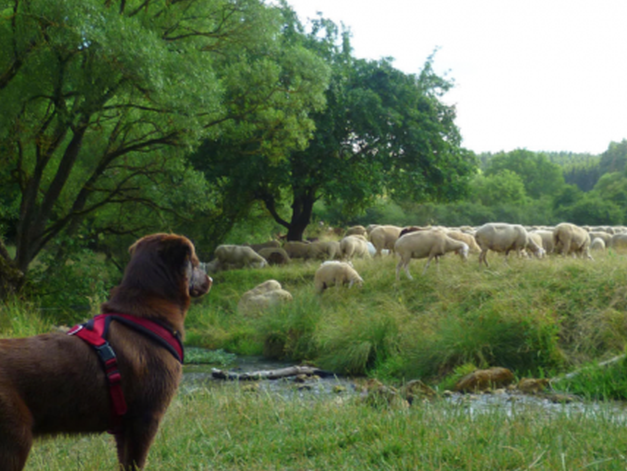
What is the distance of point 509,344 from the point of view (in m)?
12.1

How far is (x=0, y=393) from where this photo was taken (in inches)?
150

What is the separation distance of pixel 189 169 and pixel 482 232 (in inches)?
313

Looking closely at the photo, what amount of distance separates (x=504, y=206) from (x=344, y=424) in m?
60.7

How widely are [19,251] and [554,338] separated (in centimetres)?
1270

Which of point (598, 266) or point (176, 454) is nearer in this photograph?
point (176, 454)

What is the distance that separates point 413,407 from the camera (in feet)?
23.2

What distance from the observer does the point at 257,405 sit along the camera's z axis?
7668mm

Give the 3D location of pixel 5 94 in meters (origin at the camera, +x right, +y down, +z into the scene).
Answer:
(-6.16, -2.88, 15.44)

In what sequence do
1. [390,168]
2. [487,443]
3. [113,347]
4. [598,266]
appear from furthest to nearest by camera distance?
[390,168] → [598,266] → [487,443] → [113,347]

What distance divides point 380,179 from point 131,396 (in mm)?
22660

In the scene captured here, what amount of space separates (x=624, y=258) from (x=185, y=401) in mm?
10108

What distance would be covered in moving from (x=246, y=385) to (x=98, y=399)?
6.04 metres

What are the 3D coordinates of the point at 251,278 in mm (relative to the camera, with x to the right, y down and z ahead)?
(-1857, 1295, 22798)

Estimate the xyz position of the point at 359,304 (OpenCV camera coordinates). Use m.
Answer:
(1.09, 1.57, 16.56)

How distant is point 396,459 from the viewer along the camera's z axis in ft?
16.9

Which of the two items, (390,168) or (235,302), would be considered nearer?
(235,302)

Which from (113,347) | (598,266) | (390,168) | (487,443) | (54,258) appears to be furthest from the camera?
(390,168)

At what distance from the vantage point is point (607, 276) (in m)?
13.3

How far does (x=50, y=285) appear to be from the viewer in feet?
57.5

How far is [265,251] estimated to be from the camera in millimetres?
27546

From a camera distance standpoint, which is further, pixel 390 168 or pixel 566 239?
pixel 390 168

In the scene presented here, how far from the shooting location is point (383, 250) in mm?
24691
